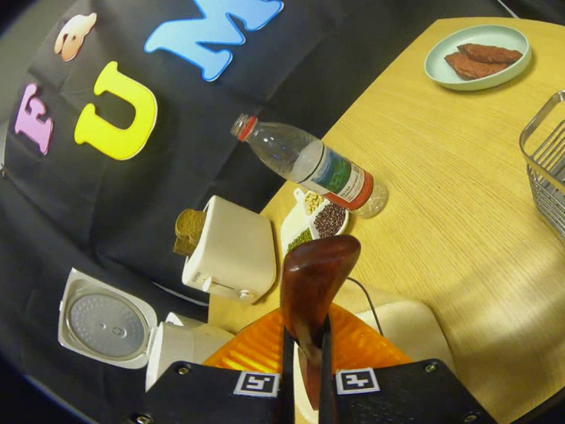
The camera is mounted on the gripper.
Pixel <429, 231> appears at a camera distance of 24cm.
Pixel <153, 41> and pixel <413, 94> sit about 72cm from each other.
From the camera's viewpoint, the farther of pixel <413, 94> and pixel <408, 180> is pixel <413, 94>.
